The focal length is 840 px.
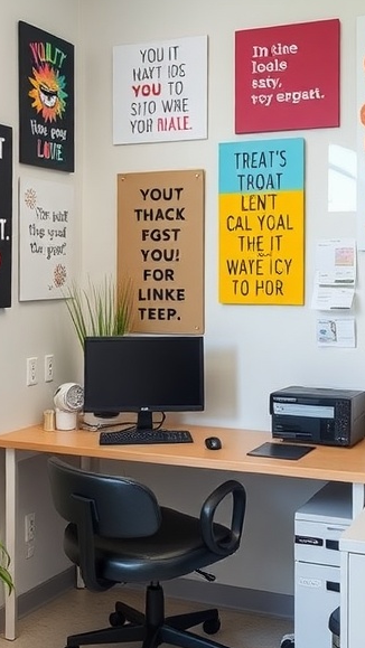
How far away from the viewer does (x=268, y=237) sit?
339 cm

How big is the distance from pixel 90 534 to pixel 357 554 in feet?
2.92

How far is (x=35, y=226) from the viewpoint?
3408mm

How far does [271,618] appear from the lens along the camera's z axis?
346 centimetres

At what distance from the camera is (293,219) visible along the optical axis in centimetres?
333

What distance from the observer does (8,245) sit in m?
3.24

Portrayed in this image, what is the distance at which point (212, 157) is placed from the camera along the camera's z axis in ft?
11.4

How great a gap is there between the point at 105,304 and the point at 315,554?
1447mm

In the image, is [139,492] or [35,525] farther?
[35,525]

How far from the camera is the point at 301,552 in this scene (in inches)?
113

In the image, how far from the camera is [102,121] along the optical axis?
3.71 metres

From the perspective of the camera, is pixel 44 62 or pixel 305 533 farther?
pixel 44 62

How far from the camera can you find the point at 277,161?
3354 mm

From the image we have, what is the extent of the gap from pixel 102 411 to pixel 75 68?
5.06 ft

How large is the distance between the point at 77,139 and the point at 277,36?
1000mm

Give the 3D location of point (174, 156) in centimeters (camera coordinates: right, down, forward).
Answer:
(-4, -72, 357)

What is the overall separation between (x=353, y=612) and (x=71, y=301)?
1.95 m

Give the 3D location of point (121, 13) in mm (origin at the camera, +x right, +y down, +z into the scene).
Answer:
(-270, -1371, 3635)

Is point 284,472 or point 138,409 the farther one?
point 138,409

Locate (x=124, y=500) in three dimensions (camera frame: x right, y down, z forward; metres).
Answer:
(-0.18, 0.54, 2.62)

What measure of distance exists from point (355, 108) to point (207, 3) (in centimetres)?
80
